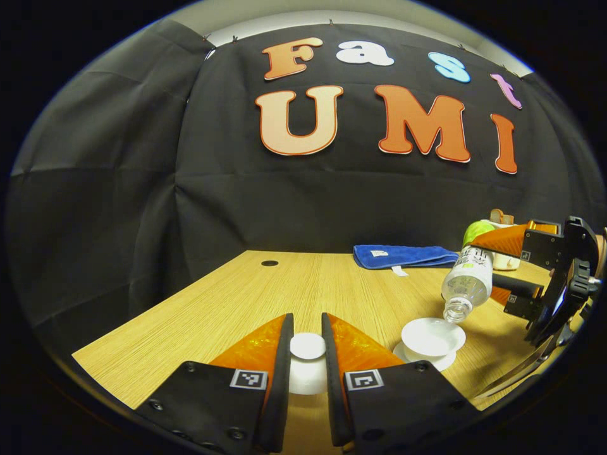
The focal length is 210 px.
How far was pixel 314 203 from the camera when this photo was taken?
0.693m

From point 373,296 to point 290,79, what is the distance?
84.7 centimetres

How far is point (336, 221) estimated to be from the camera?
69.8 centimetres

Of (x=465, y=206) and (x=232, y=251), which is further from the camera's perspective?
(x=232, y=251)

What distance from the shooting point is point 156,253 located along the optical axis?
54.9 centimetres

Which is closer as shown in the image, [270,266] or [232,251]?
[270,266]

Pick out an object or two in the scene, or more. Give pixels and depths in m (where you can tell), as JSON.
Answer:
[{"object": "folded blue towel", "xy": [403, 256], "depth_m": 0.601}, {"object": "open white teacup", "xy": [432, 335], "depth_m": 0.174}, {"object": "white teacup lid", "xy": [308, 361], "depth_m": 0.087}, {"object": "wooden table", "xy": [254, 296], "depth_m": 0.415}, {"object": "bottle", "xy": [468, 284]}]

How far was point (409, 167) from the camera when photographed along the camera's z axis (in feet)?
1.935

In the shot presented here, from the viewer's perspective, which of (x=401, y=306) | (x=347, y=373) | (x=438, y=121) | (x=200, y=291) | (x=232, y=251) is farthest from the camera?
(x=232, y=251)

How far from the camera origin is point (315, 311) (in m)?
0.357

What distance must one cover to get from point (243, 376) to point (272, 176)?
27.01 inches

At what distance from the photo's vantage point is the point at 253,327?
0.294 m

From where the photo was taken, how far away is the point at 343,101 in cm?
56.9

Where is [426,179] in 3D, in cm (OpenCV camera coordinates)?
(42.1, -18.9, 58.6)

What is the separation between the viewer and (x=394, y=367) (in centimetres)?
6.2

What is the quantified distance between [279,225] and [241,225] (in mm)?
147

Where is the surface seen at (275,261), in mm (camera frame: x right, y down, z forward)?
(-94, 130, 660)

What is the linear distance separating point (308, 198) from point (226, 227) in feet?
1.117
